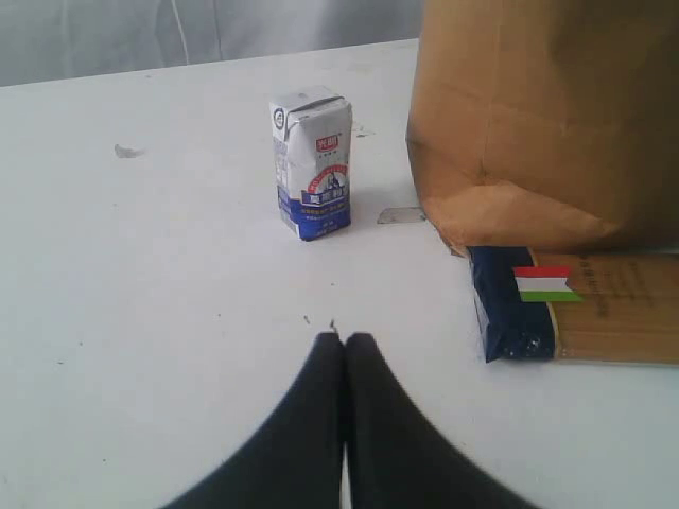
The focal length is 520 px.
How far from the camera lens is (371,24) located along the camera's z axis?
76.7cm

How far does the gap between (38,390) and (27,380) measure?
1.2 centimetres

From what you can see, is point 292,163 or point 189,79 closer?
point 292,163

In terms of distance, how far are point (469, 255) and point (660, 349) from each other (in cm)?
12.4

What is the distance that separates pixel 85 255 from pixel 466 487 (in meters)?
0.373

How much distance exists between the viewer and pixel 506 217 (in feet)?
1.153

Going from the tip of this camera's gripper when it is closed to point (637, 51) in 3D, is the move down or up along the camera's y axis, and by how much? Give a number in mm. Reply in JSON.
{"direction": "up", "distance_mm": 120}

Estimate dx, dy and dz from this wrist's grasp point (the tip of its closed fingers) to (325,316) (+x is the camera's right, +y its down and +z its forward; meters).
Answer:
(-0.010, 0.023, 0.212)

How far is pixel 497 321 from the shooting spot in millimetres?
301

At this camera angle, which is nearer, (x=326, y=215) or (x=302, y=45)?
(x=326, y=215)

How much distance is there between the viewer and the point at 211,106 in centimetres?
57.8

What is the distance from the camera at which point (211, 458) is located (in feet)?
0.843

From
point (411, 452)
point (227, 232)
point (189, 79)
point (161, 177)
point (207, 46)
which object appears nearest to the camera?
point (411, 452)

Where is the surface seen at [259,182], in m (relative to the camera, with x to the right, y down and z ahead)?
(-0.069, -0.042, 0.457)

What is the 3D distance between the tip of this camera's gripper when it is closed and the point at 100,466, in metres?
0.195

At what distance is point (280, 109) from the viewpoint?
13.49 inches

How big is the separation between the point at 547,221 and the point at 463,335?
9.6 centimetres

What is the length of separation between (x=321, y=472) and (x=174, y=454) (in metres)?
0.222

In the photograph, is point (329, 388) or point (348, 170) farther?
point (348, 170)

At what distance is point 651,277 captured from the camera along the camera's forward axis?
328 millimetres

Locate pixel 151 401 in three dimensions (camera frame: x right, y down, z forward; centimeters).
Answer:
(-10.0, 9.2, 28.2)

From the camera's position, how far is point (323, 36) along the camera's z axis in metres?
0.765

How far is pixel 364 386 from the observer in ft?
0.297

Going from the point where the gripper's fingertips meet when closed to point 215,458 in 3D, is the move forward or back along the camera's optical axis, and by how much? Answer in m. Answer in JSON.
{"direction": "forward", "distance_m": 0.137}

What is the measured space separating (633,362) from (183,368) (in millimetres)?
255

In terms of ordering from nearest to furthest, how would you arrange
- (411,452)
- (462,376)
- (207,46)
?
(411,452)
(462,376)
(207,46)

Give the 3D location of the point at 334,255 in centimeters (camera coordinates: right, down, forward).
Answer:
(-0.2, 1.8, 38.0)
